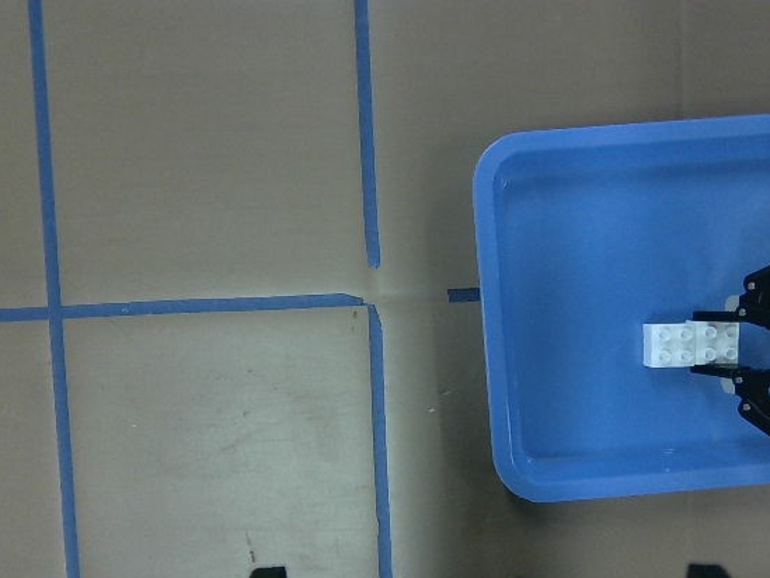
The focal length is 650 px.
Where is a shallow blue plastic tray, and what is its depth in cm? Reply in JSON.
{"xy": [615, 227], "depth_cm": 49.5}
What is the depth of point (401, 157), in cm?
49.1
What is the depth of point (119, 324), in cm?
49.5
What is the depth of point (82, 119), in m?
0.49
